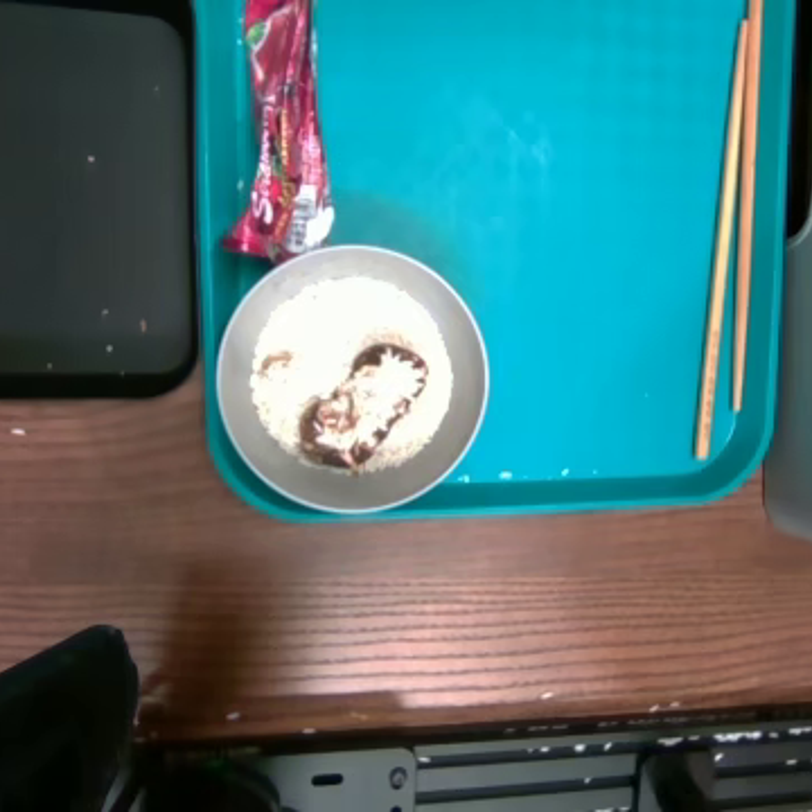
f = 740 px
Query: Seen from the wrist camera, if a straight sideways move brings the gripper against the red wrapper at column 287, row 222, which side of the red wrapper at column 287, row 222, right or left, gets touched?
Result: right
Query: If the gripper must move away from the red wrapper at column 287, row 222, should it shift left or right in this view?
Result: right
